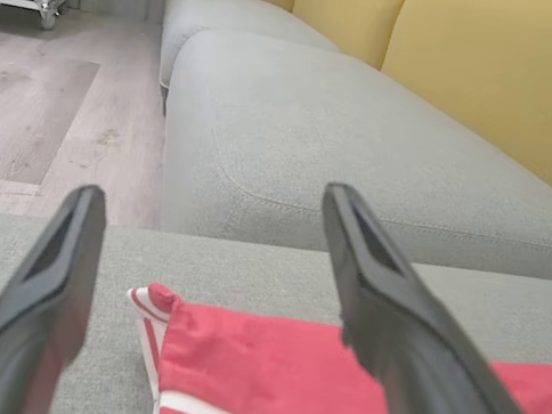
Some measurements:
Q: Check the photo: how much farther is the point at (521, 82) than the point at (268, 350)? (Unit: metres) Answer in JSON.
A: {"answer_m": 0.808}
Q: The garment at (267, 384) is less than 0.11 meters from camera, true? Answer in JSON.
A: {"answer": false}
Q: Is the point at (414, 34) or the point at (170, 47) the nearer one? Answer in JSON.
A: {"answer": "point at (414, 34)"}
